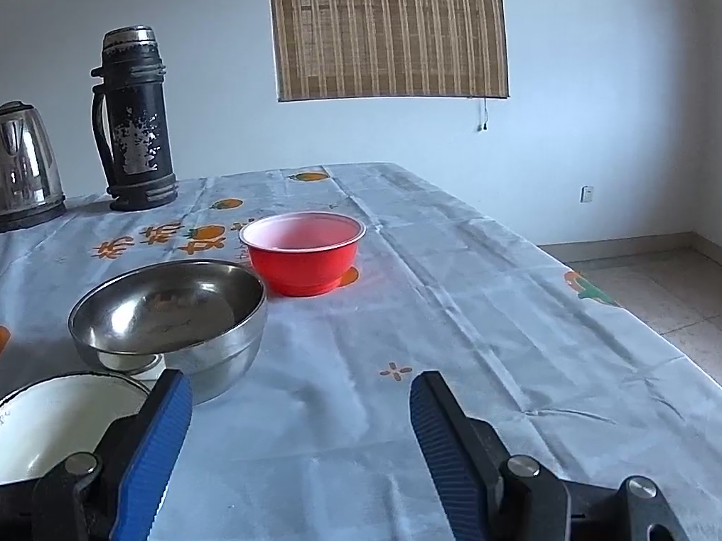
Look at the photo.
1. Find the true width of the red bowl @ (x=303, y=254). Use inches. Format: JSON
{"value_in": 3.5}
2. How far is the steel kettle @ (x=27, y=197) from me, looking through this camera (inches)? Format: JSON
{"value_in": 28.6}
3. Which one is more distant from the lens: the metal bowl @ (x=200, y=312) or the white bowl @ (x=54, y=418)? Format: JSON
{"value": "metal bowl"}
